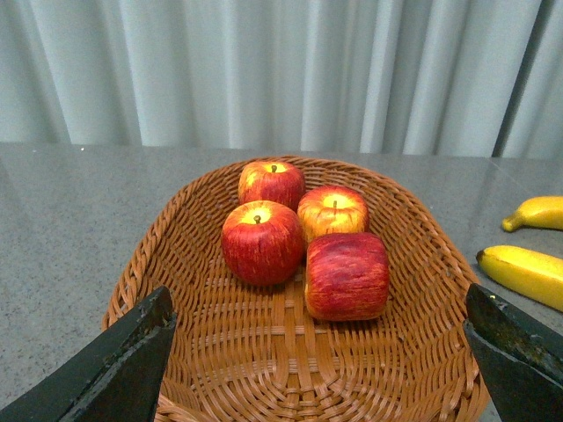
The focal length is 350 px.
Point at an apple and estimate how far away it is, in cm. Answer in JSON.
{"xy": [347, 272], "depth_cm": 24.5}
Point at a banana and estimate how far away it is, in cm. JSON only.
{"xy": [526, 272], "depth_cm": 31.0}
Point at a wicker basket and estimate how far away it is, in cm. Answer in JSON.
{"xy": [252, 360], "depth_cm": 25.1}
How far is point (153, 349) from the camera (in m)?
0.086
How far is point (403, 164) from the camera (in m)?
0.602
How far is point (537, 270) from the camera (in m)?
0.307
